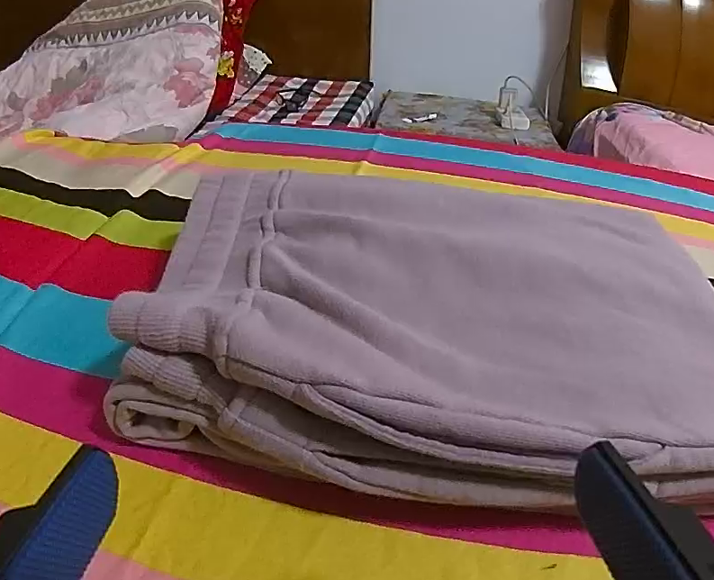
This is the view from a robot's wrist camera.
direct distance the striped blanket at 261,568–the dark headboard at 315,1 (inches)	64.4
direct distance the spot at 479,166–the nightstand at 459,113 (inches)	39.9
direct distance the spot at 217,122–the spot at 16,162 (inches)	30.6
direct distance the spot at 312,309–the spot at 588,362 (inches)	4.6
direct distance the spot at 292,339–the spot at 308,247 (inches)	2.7
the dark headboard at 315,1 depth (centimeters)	149.8
